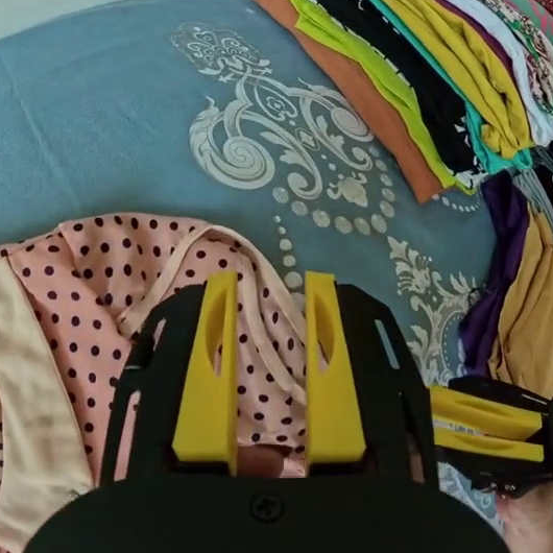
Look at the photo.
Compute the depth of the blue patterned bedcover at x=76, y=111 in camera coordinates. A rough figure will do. It's about 24 cm away.
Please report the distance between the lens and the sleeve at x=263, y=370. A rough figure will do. That's 23 cm.
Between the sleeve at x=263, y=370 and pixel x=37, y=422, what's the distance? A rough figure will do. Approximately 18 cm.
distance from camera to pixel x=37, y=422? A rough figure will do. It's roughly 15 cm from the lens.
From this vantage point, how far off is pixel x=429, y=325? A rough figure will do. Its depth is about 32 cm.
